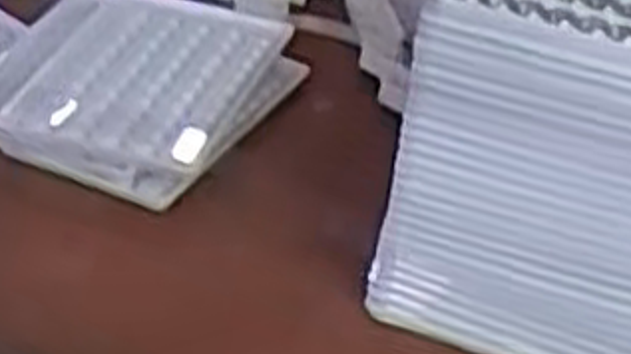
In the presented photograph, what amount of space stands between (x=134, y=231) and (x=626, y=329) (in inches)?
8.21

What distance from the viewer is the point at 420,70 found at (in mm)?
522

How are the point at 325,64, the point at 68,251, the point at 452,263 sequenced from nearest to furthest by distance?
1. the point at 452,263
2. the point at 68,251
3. the point at 325,64

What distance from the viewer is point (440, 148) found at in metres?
0.539

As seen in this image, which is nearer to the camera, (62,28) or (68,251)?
(68,251)

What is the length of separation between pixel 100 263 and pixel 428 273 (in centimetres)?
13.8

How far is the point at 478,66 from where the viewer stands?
1.669 feet

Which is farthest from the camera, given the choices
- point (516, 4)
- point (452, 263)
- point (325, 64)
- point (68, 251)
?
point (325, 64)

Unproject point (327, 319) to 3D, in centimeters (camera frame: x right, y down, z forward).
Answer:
(0.5, 5.6, 58.6)

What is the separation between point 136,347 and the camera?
58.1cm

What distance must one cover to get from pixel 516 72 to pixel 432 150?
53 millimetres

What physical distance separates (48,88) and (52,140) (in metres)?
0.031

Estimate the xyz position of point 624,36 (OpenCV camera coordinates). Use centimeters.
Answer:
(10.4, -4.8, 49.1)

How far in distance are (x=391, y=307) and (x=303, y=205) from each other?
2.75 inches

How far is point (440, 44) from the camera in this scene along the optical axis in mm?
511

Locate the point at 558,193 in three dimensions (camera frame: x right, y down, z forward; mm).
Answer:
(88, 6, 526)

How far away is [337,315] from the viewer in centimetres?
58.7

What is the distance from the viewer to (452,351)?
1.896 feet

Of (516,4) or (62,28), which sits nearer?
(516,4)

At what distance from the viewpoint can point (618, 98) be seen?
0.490 m

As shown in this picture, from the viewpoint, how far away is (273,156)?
660 mm

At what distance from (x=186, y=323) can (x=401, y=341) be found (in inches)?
3.33

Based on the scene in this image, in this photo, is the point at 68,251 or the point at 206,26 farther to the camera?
the point at 206,26
